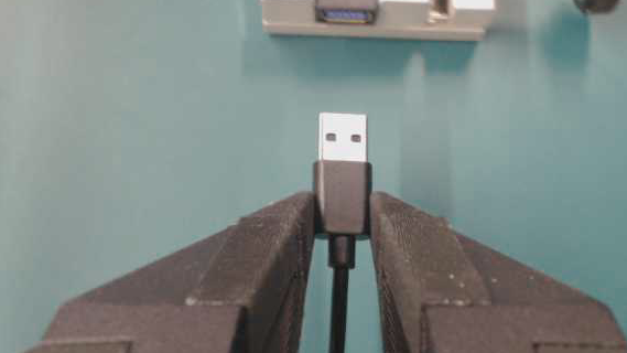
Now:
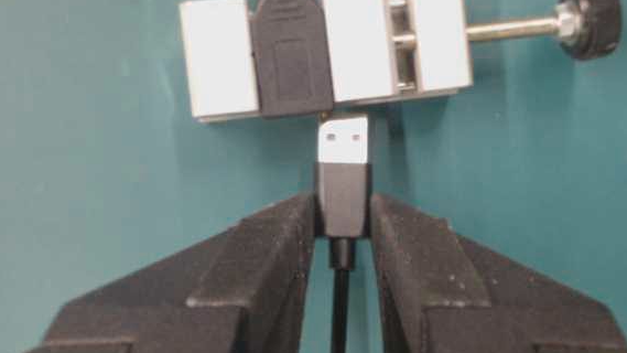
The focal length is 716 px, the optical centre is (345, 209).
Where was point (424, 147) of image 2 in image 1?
[453, 79]
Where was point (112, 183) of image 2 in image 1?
[186, 70]
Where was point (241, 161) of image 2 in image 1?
[295, 69]
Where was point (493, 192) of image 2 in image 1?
[512, 124]
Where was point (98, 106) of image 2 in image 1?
[187, 12]
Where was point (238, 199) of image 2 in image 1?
[287, 97]
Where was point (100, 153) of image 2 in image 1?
[181, 47]
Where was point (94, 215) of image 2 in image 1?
[166, 93]
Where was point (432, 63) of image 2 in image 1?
out of view
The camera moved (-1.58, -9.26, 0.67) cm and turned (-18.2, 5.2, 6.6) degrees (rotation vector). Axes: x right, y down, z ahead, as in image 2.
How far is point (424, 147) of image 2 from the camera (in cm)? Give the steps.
Same point in image 1: (453, 79)
Lens distortion: small
Corrected for the turn = (453, 79) rotated by (18.2, -5.2, -6.6) degrees = (364, -186)
Disparity in y = -186 - 147 = -333 px
Pixels from centre = -186 - 209 = -395 px
Depth = (focal length · move down - pixels from centre · move ahead) / disparity = (716 · (-9.26) - (-395) · 0.67) / (-333) = (-6630.16 - (-264.65)) / (-333) = -6365.51 / (-333) = 19.1 cm
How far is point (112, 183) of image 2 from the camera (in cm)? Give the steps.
Same point in image 1: (186, 70)
Lens distortion: small
Corrected for the turn = (186, 70) rotated by (18.2, -5.2, -6.6) degrees = (60, -171)
Disparity in y = -171 - 183 = -354 px
Pixels from centre = -171 - 209 = -380 px
Depth = (focal length · move down - pixels from centre · move ahead) / disparity = (716 · (-9.26) - (-380) · 0.67) / (-354) = (-6630.16 - (-254.6)) / (-354) = -6375.56 / (-354) = 18.0 cm
